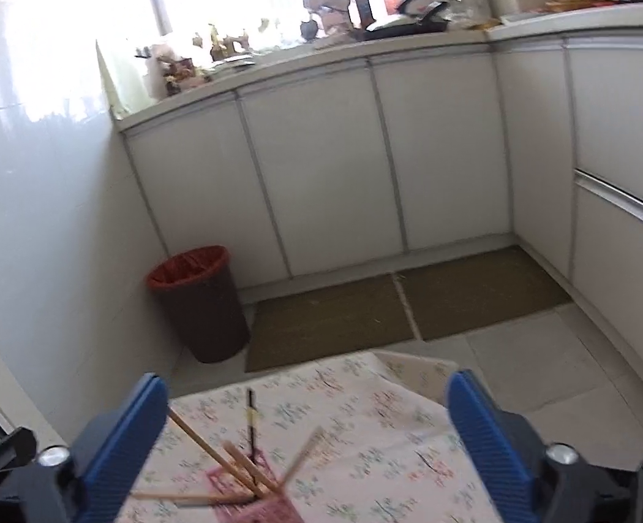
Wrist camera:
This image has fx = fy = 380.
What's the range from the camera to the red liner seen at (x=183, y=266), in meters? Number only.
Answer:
1.169
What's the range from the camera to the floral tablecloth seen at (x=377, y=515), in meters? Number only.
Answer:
0.353
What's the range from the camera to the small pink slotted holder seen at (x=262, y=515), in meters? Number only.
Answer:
0.309
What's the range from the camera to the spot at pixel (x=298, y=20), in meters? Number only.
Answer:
1.448
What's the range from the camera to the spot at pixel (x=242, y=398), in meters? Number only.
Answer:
0.563
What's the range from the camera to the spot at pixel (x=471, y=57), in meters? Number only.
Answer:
0.972
